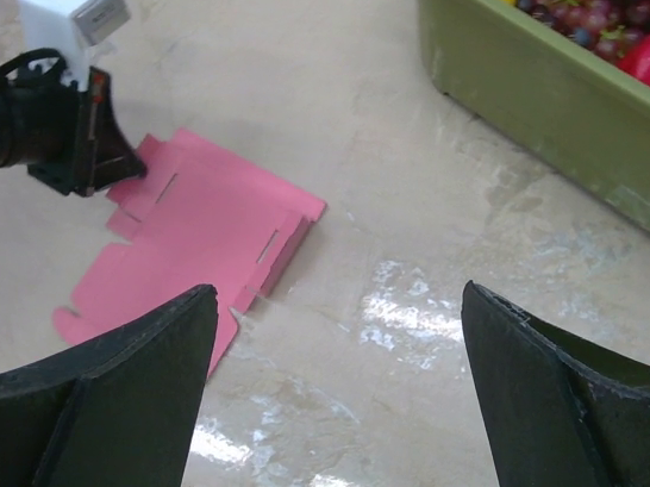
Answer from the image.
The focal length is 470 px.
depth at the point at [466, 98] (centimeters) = 39.7
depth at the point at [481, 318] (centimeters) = 12.4
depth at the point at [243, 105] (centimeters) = 47.6
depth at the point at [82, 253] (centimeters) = 46.2
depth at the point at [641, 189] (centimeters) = 31.8
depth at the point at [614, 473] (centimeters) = 6.5
